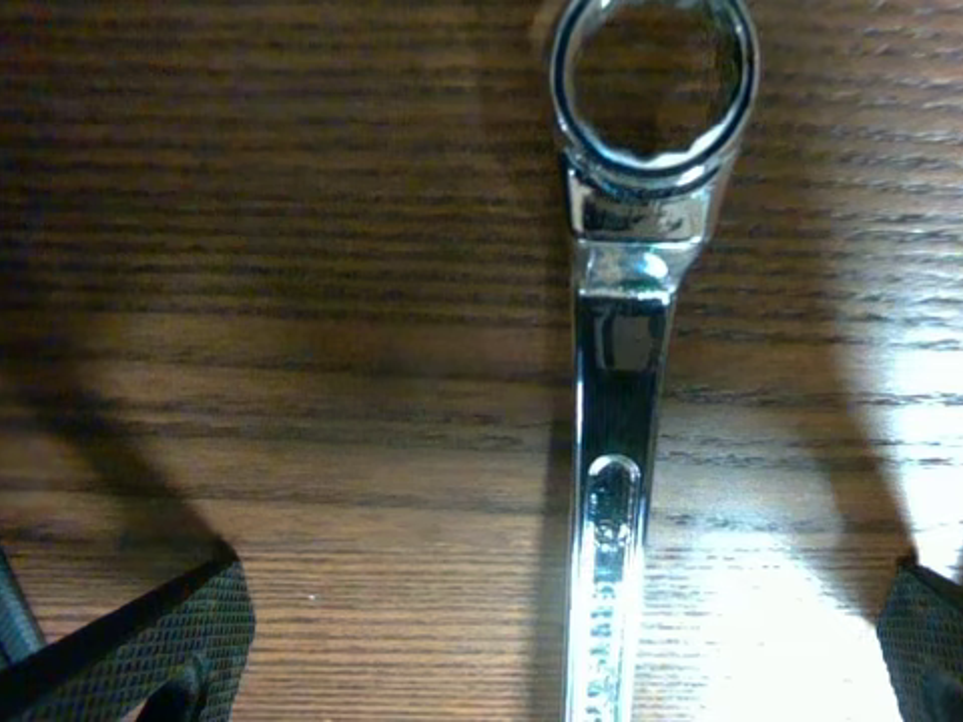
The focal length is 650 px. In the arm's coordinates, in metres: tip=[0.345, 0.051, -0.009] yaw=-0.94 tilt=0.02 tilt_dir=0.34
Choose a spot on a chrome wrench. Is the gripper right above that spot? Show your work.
Chrome wrench: pixel (618, 462)
Going straight down, the gripper lands at: (562, 597)
Offset right in the picture ~ 0.007 m
Offset up in the picture ~ 0.025 m
Picture right, in the arm's axes = (cos(yaw), sin(yaw)) = (cos(-0.94), sin(-0.94)) = (0.590, -0.808)
Picture up, in the arm's axes = (-sin(yaw), cos(yaw)) = (0.808, 0.590)
Move = offset right * picture right + offset up * picture up = 0.007 * (0.590, -0.808) + 0.025 * (0.808, 0.590) = (0.024, 0.009) m
New position = tip + move = (0.345, 0.051) + (0.024, 0.009) = (0.369, 0.060) m
Distance to move = sqrt(0.024**2 + 0.009**2) = 0.026 m
Lined up (within 0.02 m)? 0.026 >= 0.02, so no
